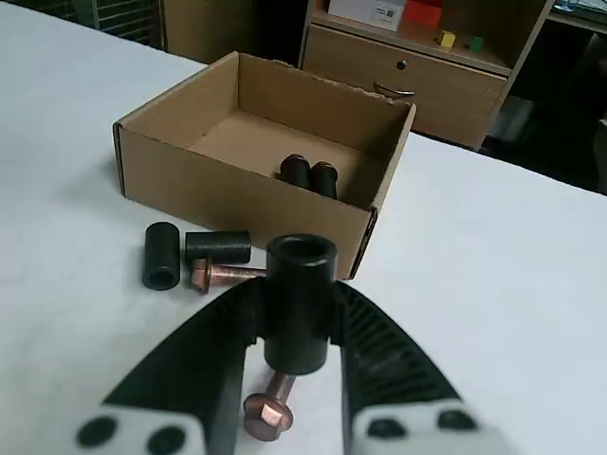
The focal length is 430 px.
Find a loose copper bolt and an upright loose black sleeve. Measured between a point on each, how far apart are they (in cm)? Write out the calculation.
Loose copper bolt: at (229, 273), depth: about 22.7 cm
Upright loose black sleeve: at (162, 257), depth: about 21.6 cm
Offset across the image: about 3.2 cm
Depth offset = 22.7 - 21.6 = 1.1 cm
Distance = sqrt(offset across the image^2 + depth offset^2) = sqrt(3.2^2 + 1.1^2) = 3.4 cm
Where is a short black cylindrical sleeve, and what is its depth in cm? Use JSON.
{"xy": [301, 285], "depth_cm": 12.0}
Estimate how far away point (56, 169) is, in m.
0.275
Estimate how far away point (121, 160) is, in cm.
25.9
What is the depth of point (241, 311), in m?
0.117
